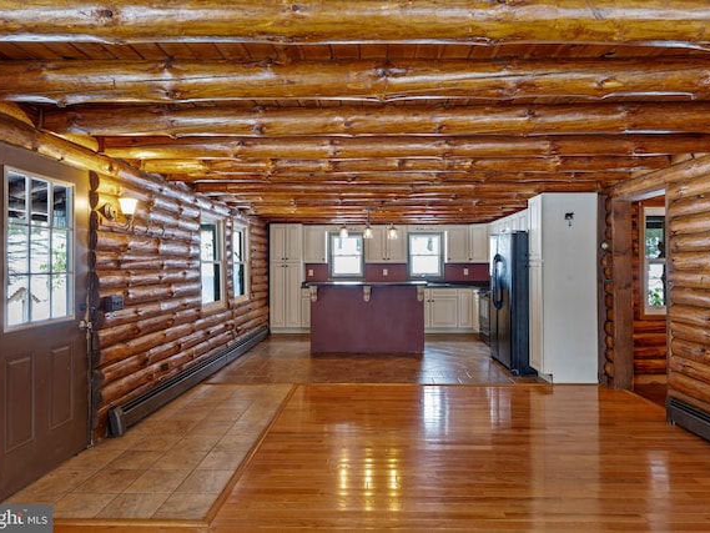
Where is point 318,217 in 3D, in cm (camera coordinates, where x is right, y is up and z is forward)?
(-72, 98, 964)

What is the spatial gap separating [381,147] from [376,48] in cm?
149

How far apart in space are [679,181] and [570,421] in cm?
250

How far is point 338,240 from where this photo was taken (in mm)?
10659

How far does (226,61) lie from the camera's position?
2799 millimetres

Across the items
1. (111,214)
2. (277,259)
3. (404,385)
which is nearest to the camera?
(111,214)

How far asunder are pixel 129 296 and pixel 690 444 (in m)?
5.12

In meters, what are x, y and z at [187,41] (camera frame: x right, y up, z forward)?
(-0.76, 1.02, 2.21)

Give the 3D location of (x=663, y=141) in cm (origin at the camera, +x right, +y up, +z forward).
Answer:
(263, 106, 403)

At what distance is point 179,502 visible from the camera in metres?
3.07

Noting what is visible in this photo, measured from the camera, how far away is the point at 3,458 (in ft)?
10.2

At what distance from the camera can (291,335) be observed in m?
10.1

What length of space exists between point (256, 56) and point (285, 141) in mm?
1408

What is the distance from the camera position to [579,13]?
2.07m

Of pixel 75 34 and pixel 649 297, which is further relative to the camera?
pixel 649 297

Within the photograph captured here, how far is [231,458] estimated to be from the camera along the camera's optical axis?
3751 mm

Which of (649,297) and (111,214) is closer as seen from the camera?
(111,214)

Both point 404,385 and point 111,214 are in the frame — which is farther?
point 404,385

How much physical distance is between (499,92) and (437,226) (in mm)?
7727

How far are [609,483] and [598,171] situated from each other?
3.01m

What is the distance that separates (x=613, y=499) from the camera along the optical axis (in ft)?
10.00

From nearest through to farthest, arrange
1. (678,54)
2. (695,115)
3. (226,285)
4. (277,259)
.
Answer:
(678,54)
(695,115)
(226,285)
(277,259)

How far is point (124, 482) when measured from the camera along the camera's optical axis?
337 centimetres
